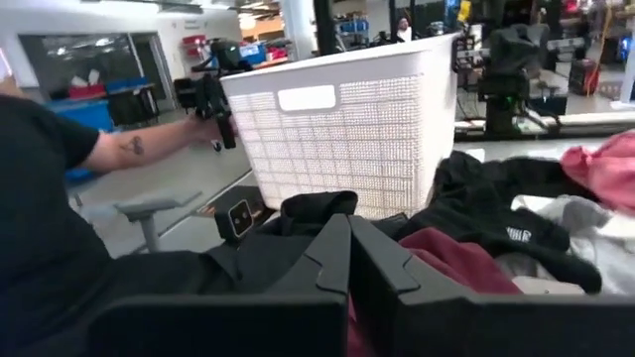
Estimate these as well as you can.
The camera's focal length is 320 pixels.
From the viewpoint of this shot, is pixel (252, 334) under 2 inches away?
Yes.

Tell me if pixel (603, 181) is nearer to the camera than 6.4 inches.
No.

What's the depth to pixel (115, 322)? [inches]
1.3

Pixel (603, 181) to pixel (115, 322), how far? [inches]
16.7

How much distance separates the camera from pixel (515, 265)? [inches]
8.3

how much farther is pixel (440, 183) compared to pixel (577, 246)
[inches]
7.2

